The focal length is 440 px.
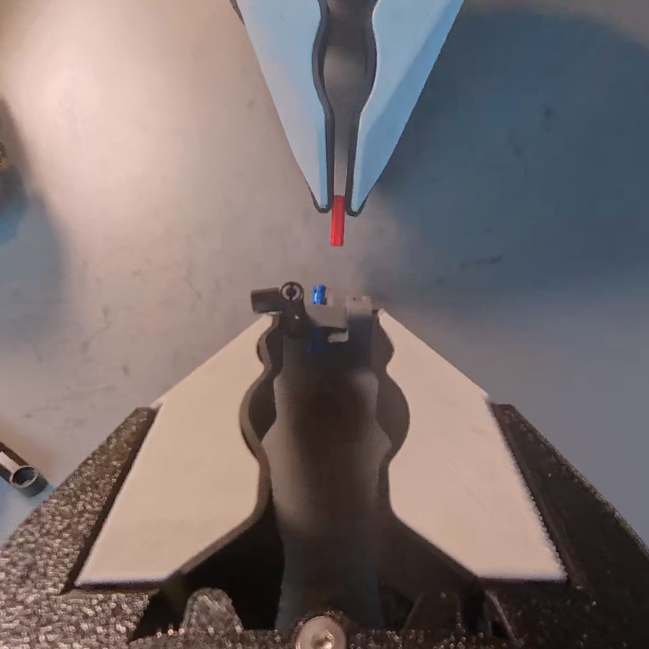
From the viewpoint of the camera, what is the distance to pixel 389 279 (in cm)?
16.1

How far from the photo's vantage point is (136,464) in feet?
0.260

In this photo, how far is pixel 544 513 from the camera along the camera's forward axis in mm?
69

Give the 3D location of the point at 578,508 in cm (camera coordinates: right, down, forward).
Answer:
(4.2, 3.1, 7.0)

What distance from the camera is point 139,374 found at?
0.152 metres

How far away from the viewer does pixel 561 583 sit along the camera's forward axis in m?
0.059

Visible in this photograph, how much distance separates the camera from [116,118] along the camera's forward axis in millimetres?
187

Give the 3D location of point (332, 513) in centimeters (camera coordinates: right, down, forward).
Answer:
(0.3, 6.1, 13.5)

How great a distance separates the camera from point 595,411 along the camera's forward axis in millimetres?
143

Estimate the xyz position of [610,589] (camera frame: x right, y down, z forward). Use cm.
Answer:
(4.0, 3.8, 5.8)

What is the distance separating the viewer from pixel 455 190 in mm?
172

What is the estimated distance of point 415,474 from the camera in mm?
77
